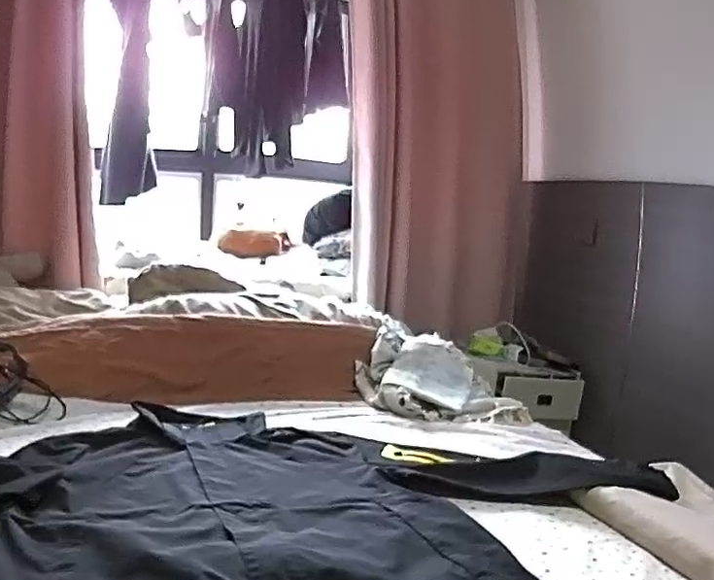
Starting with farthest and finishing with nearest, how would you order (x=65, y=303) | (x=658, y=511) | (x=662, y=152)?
1. (x=662, y=152)
2. (x=65, y=303)
3. (x=658, y=511)

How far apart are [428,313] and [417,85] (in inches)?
33.91

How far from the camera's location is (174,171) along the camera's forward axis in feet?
9.24

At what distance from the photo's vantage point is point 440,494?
2.573 feet

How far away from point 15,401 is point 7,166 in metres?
1.08

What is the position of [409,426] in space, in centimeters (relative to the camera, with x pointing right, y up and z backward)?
(10.1, -25.1, -109.5)

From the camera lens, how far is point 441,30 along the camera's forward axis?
2.19 metres

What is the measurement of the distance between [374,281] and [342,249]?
366 mm

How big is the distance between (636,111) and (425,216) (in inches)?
36.52

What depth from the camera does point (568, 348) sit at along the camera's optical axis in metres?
2.21

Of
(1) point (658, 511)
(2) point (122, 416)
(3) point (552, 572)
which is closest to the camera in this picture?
(3) point (552, 572)

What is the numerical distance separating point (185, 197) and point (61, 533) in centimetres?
249.9

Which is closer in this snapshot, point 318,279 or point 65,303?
point 65,303

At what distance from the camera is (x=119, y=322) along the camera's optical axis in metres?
1.18

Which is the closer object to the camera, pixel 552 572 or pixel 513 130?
pixel 552 572

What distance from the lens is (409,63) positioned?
2.12 meters

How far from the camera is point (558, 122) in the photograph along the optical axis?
7.757ft

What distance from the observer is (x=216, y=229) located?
288.2cm

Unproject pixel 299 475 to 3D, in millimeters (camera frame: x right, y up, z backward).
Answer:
(-77, -258, -795)

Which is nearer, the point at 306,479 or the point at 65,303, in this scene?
the point at 306,479

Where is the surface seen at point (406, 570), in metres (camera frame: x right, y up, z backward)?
(0.058, -0.269, -0.538)

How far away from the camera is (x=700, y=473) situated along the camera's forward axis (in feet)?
5.23

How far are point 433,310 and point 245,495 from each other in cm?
161.5
